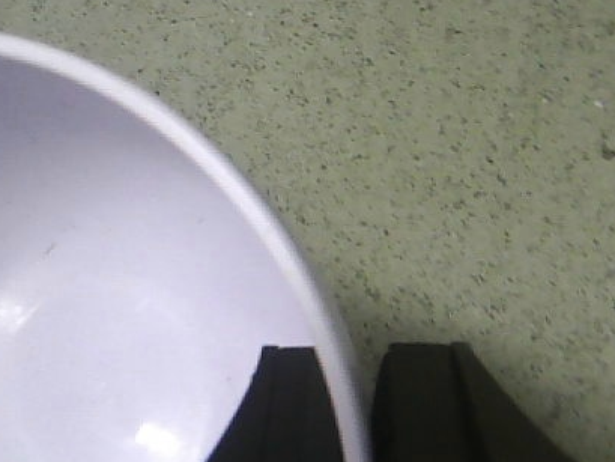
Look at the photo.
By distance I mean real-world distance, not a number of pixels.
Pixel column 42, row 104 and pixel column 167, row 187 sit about 1 inch from each other.
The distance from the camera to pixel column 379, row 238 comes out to 13 inches.
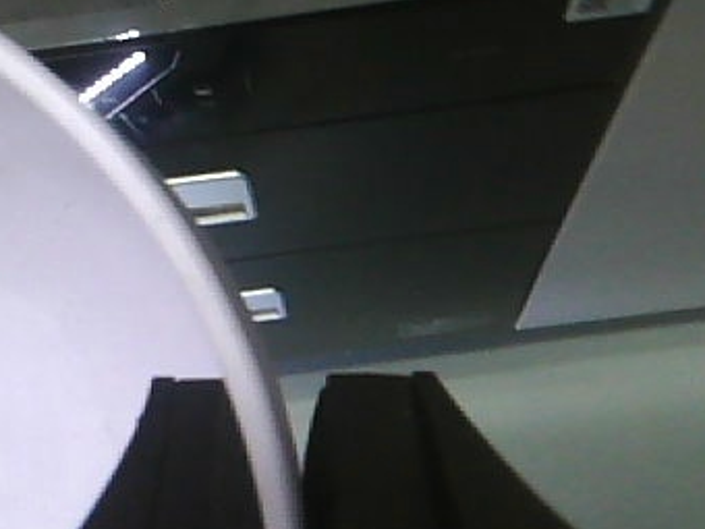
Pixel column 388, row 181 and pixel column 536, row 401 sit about 22 inches from each other.
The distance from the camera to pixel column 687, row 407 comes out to 46 inches.
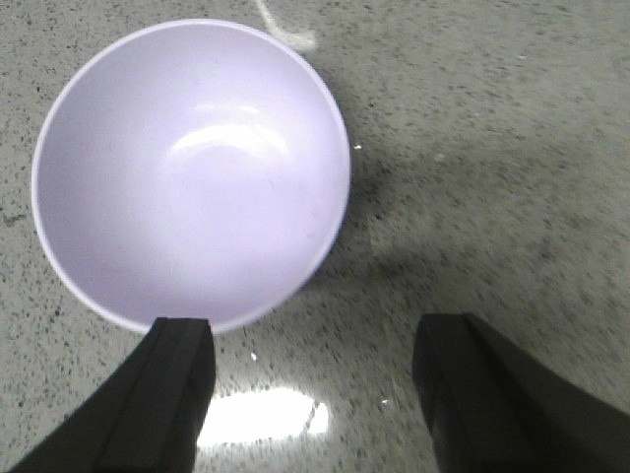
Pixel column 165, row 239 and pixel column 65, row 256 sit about 2 inches from each other.
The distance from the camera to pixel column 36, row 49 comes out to 11 inches.
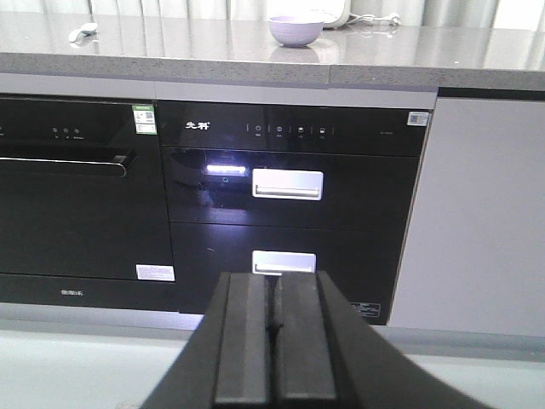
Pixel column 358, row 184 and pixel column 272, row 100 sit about 11 inches from each other.
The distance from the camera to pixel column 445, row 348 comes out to 48 inches.
